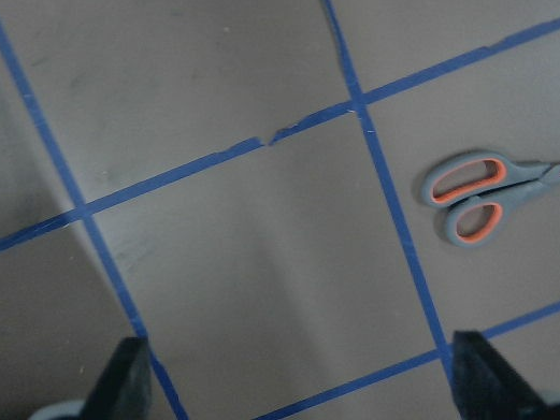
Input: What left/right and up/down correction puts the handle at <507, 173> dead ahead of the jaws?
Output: 0.191 m right / 0.024 m up
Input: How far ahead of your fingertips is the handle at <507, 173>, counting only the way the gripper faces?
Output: 0.258 m
